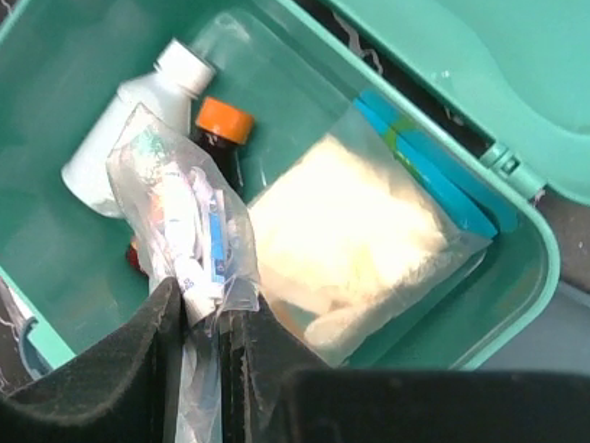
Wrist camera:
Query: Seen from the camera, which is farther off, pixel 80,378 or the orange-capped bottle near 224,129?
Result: the orange-capped bottle near 224,129
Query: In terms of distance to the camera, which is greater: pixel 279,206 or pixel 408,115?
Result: pixel 279,206
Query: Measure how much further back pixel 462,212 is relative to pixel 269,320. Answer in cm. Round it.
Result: about 17cm
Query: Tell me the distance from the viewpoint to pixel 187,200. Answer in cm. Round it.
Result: about 14cm
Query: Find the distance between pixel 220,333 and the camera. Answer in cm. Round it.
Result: about 12cm
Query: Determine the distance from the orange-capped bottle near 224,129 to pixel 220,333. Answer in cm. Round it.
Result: about 18cm
